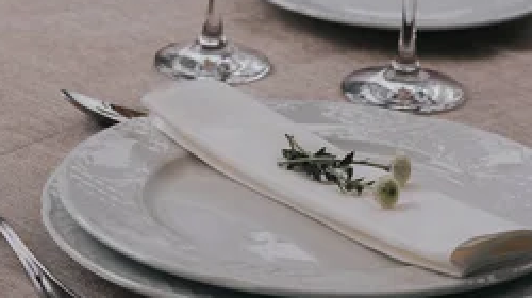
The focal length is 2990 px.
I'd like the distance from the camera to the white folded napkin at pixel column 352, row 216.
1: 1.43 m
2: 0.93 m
1
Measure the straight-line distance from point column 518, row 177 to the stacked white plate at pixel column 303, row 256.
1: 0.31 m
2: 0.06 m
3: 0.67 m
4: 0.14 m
4
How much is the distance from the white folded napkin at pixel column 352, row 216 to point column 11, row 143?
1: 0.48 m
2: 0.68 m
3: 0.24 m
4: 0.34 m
3
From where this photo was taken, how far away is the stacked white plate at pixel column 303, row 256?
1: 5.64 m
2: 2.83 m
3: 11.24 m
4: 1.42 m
4
